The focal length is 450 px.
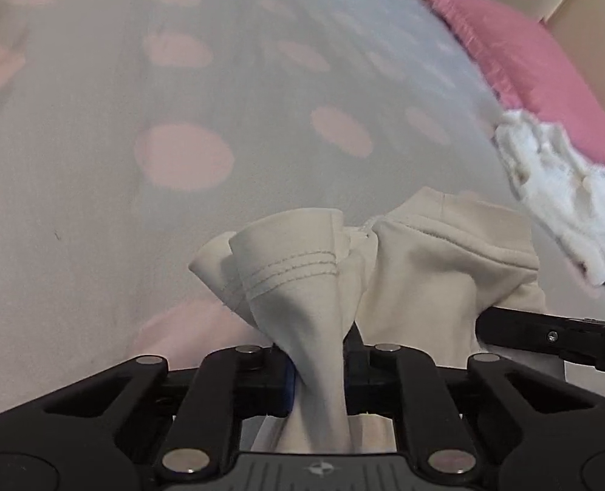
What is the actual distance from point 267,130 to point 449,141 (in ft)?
0.932

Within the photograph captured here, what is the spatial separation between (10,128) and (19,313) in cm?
12.6

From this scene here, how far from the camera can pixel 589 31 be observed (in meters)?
1.087

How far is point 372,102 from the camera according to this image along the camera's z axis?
502 millimetres

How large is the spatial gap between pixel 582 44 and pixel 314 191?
129.2 cm

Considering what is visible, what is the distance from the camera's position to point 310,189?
0.333 m

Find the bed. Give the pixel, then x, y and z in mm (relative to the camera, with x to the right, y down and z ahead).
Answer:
[87, 131], at (-138, -71, 261)

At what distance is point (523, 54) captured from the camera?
0.923m

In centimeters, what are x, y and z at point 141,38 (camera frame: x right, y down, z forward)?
(-14.8, -18.5, 36.3)

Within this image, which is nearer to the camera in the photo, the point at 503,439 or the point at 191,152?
the point at 503,439

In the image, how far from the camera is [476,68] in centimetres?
96.2

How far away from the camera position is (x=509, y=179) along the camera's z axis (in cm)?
56.8

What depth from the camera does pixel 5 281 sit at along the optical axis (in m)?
0.177

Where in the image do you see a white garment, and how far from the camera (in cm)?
[579, 204], 57.4 cm

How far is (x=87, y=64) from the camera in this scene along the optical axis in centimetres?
30.2

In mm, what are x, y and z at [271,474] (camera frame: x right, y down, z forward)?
(-5, 33, 60)

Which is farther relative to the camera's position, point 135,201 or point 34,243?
point 135,201

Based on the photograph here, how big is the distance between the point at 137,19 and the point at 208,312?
318 mm

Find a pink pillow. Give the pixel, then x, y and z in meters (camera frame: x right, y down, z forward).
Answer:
(531, 70), at (0.519, -0.394, 0.885)

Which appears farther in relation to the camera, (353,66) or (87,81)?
(353,66)
